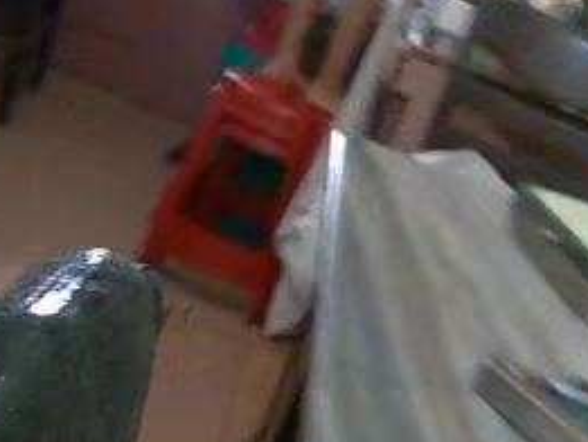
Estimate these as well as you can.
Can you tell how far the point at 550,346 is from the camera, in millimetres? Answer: ~524 mm
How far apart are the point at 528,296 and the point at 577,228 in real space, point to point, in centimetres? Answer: ~14.8 cm
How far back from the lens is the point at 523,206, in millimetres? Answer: ~753 mm
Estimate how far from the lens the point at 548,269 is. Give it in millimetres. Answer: ~638 mm
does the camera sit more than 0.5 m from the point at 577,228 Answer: yes
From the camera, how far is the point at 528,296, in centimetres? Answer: ~58.7 cm
